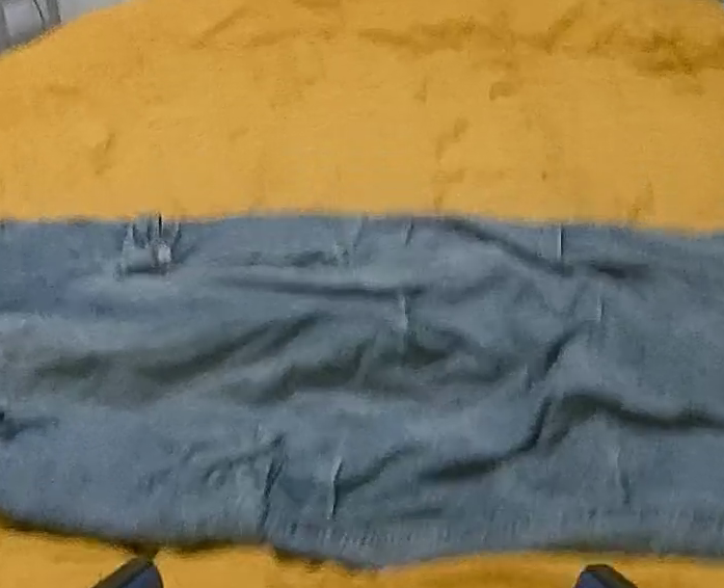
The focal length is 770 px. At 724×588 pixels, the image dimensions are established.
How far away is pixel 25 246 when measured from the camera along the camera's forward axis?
0.696 metres

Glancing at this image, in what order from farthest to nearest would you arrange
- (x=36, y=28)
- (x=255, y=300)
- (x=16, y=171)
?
(x=36, y=28) → (x=16, y=171) → (x=255, y=300)

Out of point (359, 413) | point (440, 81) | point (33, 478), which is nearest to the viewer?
point (33, 478)

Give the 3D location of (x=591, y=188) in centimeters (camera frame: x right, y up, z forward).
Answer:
(23.5, 11.2, 77.7)

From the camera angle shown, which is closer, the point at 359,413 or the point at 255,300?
the point at 359,413

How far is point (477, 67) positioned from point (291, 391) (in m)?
0.918

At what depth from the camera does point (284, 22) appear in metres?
1.467

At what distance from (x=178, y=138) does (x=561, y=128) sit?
0.490 m

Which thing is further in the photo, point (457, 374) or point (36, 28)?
point (36, 28)

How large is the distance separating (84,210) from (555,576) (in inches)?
25.33

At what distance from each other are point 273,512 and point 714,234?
1.675 ft

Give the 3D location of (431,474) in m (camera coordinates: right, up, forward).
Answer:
(0.034, -0.087, 0.371)

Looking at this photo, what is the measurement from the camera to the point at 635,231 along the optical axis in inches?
26.32

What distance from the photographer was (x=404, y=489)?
0.366 meters

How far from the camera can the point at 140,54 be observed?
1.355 m

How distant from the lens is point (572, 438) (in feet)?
1.252

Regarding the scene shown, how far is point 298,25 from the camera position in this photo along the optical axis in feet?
4.800

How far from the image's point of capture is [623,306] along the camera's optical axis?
1.849 feet

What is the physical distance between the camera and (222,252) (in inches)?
26.42

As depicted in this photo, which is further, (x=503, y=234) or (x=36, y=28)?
(x=36, y=28)

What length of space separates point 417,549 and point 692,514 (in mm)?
129

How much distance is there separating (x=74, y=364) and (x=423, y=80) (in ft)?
2.726

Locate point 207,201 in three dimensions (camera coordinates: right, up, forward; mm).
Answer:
(-158, 97, 786)
